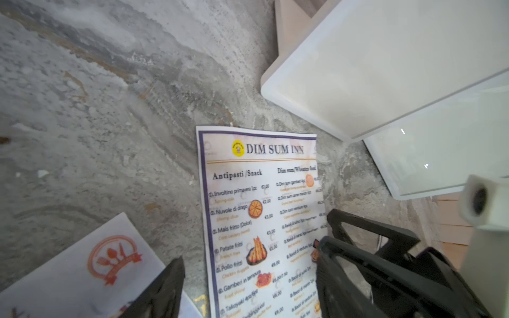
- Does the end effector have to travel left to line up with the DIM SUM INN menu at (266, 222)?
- No
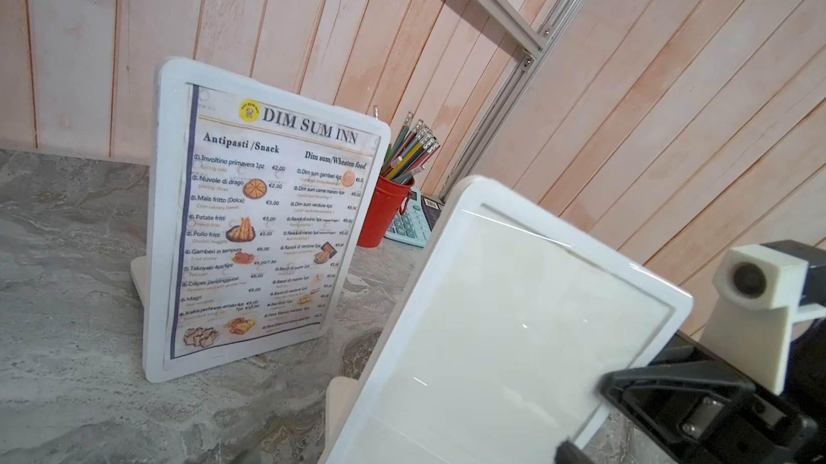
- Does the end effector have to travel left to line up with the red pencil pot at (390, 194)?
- Yes
